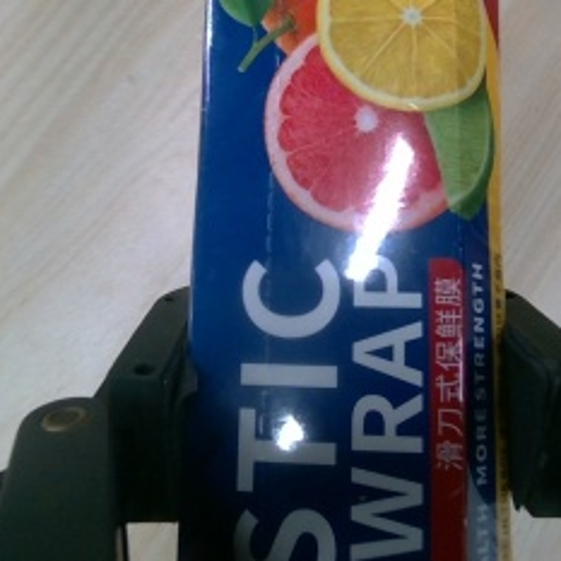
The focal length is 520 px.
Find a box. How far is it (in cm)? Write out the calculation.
Pixel: (345, 485)
Edges: (193, 288), (502, 288)
Size in pixels = 502 − 193 = 309 px
True size ≈ 4.3 cm
Distance from the camera = focal length × true size / size in pixels = 520 × 4.3 / 309 = 7.2 cm
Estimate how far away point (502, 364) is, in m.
0.076
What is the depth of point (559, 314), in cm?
17.8
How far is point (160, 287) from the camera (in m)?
0.165
